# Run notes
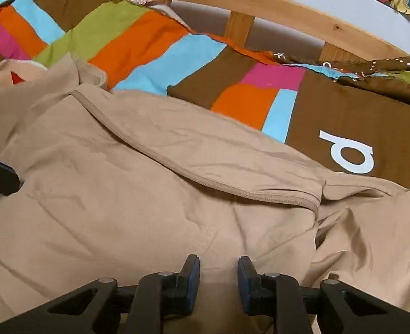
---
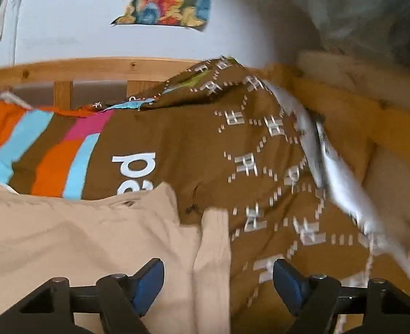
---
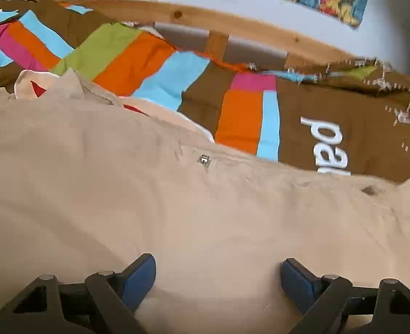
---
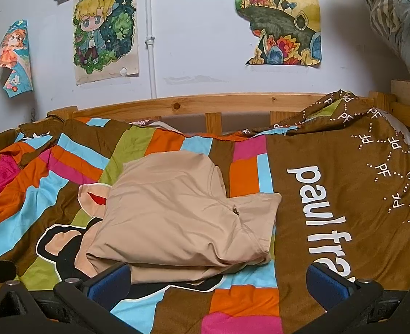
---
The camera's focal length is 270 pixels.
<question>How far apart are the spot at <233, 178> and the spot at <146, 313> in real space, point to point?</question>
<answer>approx. 0.356 m</answer>
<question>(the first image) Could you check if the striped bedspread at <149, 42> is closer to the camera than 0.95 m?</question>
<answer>yes</answer>
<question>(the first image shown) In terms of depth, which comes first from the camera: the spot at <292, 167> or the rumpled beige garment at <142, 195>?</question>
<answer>the rumpled beige garment at <142, 195></answer>
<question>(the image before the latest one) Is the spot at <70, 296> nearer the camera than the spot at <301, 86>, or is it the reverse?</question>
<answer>the spot at <70, 296></answer>
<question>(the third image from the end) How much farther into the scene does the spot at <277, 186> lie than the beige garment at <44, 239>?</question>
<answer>approx. 0.100 m</answer>
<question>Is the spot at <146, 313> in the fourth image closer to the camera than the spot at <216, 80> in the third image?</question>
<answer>yes</answer>
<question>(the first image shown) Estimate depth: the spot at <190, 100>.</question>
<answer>approx. 0.320 m</answer>
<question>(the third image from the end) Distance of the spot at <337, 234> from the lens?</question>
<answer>approx. 0.237 m</answer>
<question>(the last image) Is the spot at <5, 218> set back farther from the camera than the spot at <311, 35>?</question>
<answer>no</answer>
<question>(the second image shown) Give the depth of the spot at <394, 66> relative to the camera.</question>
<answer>approx. 0.273 m</answer>
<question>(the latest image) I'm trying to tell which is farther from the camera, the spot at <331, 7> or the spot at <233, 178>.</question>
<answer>the spot at <331, 7></answer>
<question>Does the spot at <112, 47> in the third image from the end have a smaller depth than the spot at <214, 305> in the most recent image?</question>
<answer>no</answer>
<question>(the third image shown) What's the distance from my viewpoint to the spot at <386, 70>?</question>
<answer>approx. 0.445 m</answer>
